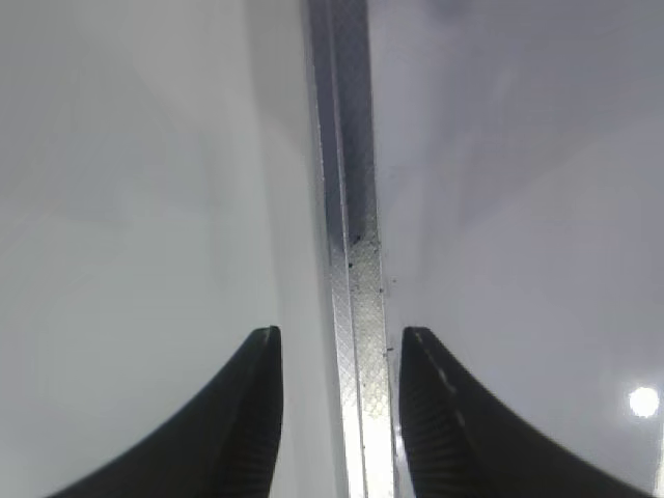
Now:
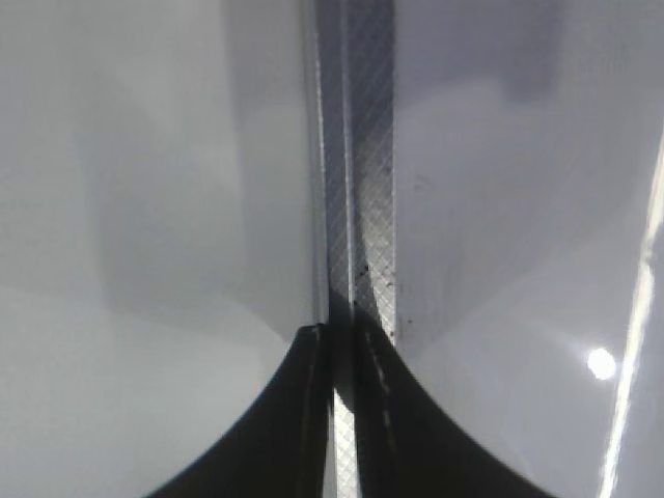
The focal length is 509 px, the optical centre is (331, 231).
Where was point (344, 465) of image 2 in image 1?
[347, 401]
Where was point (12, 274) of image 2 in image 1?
[100, 249]
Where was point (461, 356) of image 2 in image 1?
[437, 314]
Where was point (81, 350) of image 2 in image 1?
[146, 308]
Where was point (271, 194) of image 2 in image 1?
[287, 187]
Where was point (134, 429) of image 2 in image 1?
[184, 375]
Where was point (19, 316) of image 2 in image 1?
[102, 281]
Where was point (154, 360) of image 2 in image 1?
[200, 318]
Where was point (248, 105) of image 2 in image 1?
[270, 122]
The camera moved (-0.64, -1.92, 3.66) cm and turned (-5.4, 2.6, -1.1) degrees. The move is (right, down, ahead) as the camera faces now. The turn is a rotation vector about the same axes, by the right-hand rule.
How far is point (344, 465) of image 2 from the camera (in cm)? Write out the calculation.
In image 1: (347, 401)
Lens distortion: small
Corrected for the turn = (347, 401) rotated by (5.4, -2.6, 1.1) degrees = (321, 349)
Parallax in y = 349 − 465 = -116 px
Pixels from centre = 349 − 231 = 118 px
Depth = (focal length × move down − pixels from centre × move ahead) / parallax = (509 × (-1.92) − 118 × 3.66) / (-116) = (-977.28 − 431.88) / (-116) = -1409.16 / (-116) = 12.1 cm
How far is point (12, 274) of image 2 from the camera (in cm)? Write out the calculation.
In image 1: (100, 249)
Lens distortion: small
Corrected for the turn = (100, 249) rotated by (5.4, -2.6, 1.1) degrees = (71, 196)
Parallax in y = 196 − 274 = -78 px
Pixels from centre = 196 − 231 = -35 px
Depth = (focal length × move down − pixels from centre × move ahead) / parallax = (509 × (-1.92) − (-35) × 3.66) / (-78) = (-977.28 − (-128.1)) / (-78) = -849.18 / (-78) = 10.9 cm
